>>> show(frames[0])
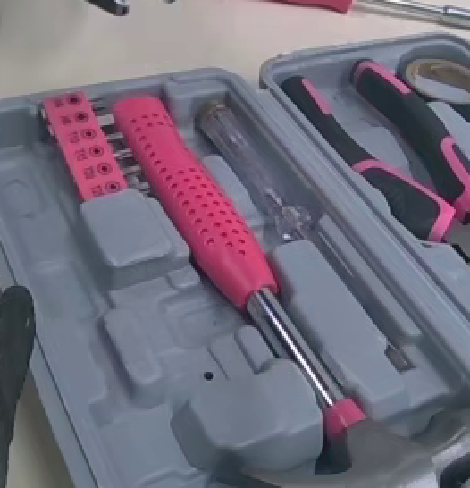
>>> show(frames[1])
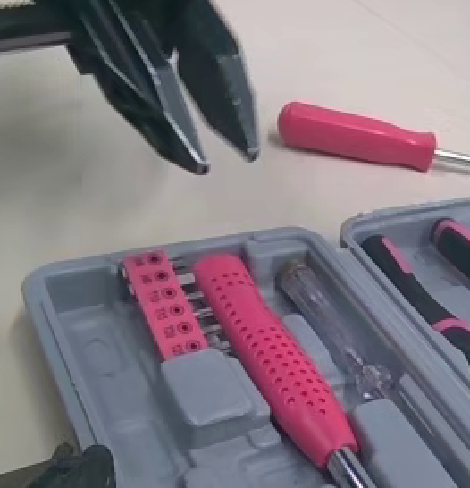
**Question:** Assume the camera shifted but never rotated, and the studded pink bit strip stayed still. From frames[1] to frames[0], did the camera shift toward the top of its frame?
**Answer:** no

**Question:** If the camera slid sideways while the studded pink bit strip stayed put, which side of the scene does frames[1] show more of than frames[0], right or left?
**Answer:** left

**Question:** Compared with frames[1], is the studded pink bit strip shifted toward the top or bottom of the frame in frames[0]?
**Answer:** top

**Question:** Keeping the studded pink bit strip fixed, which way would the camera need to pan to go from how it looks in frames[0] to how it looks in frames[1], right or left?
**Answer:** left

